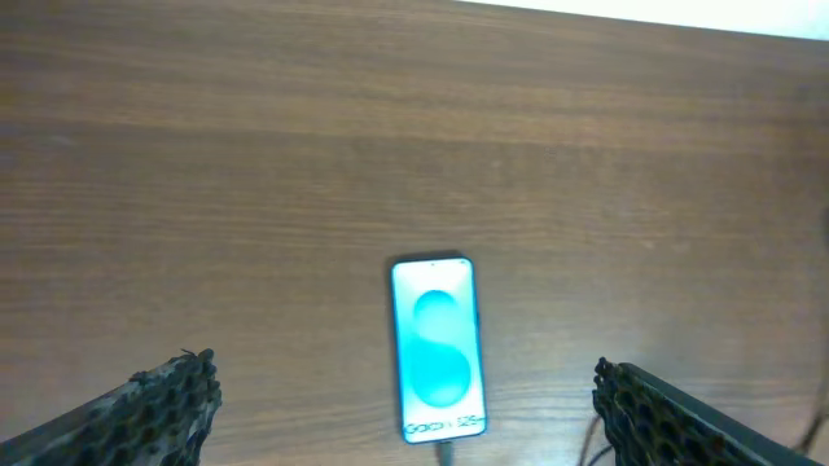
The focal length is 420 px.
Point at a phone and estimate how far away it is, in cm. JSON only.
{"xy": [433, 282], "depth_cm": 37.9}
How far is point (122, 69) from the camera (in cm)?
36.4
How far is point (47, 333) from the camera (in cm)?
33.0
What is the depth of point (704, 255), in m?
0.444
